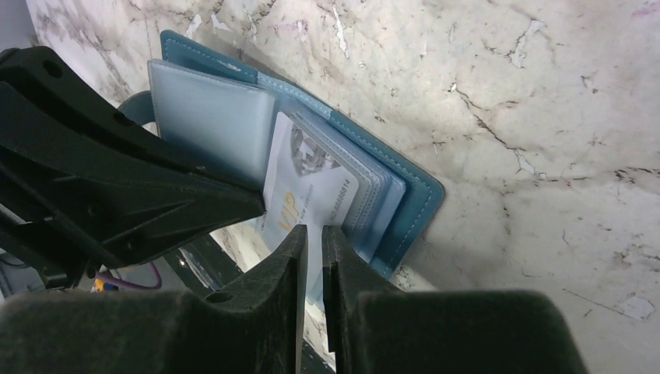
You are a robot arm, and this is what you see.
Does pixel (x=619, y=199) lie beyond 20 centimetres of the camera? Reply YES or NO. NO
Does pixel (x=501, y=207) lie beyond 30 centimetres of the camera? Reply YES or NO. NO
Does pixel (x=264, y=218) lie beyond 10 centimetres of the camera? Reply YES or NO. YES
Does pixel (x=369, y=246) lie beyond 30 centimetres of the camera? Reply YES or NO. NO
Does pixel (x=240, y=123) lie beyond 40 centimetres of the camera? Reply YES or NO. NO
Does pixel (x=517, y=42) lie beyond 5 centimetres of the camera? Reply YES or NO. YES
